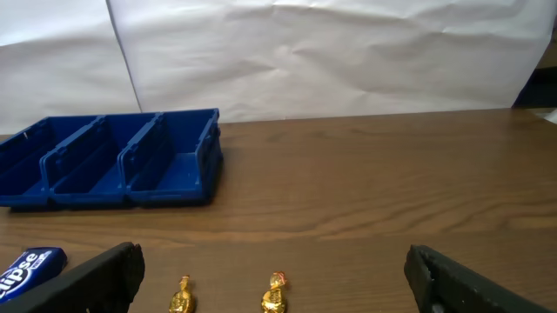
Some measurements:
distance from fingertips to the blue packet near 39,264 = 12.2 in.
